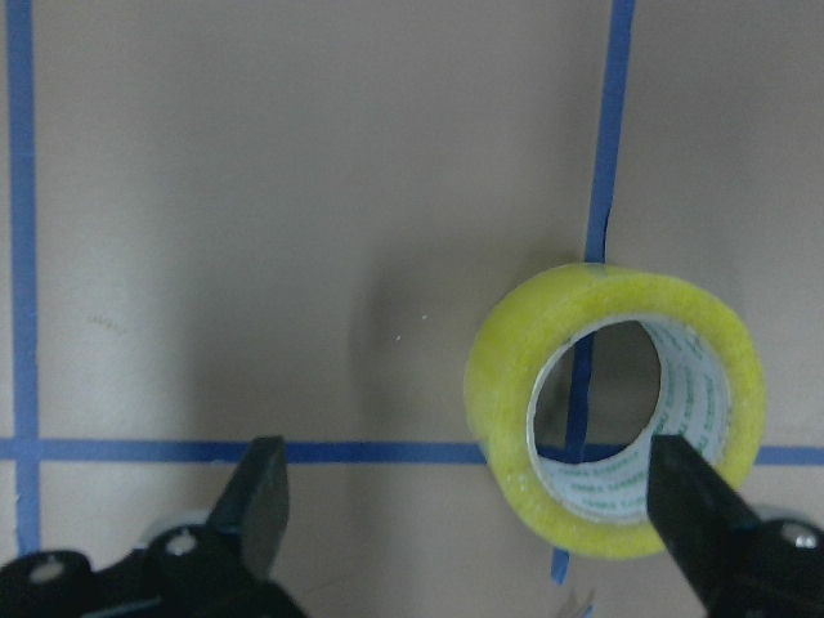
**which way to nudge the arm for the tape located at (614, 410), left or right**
right

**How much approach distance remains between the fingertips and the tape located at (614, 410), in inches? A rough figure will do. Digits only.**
5

